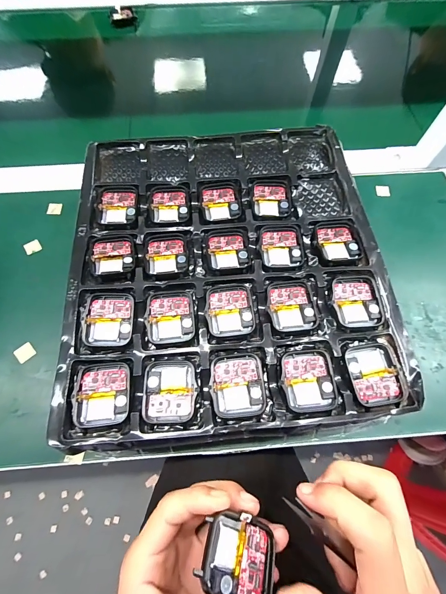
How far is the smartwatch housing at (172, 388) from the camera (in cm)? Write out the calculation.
Edge pixels: (169, 361), (169, 424)
Real size: about 4.5 cm
Size in pixels = 424 - 361 = 63 px
Focal length: about 280 px
Depth = focal length * real size / size in pixels = 280 * 4.5 / 63 = 20.0 cm
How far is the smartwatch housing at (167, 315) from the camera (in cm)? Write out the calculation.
Edge pixels: (169, 293), (169, 343)
Real size: about 4.0 cm
Size in pixels = 343 - 293 = 50 px
Depth = focal length * real size / size in pixels = 280 * 4.0 / 50 = 22.4 cm
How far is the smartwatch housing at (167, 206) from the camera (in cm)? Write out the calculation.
Edge pixels: (149, 206), (189, 206)
Real size: about 3.8 cm
Size in pixels = 189 - 149 = 40 px
Depth = focal length * real size / size in pixels = 280 * 3.8 / 40 = 26.6 cm
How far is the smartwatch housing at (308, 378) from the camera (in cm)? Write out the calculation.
Edge pixels: (308, 352), (308, 413)
Real size: about 4.5 cm
Size in pixels = 413 - 352 = 61 px
Depth = focal length * real size / size in pixels = 280 * 4.5 / 61 = 20.7 cm
